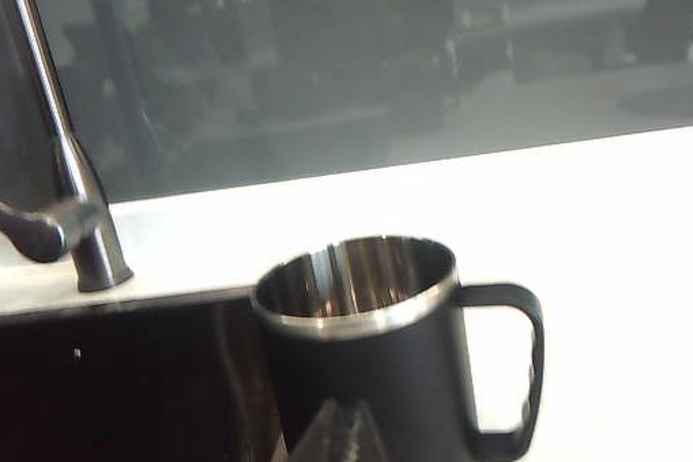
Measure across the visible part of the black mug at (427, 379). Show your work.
Actual span ≈ 12.7 cm
Opposite edges: (254, 289), (532, 434)
Span in the image = √((532 − 254)² + (434 − 289)²) = 314 px
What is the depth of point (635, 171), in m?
0.604
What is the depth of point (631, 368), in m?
0.345
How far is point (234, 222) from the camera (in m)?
0.625
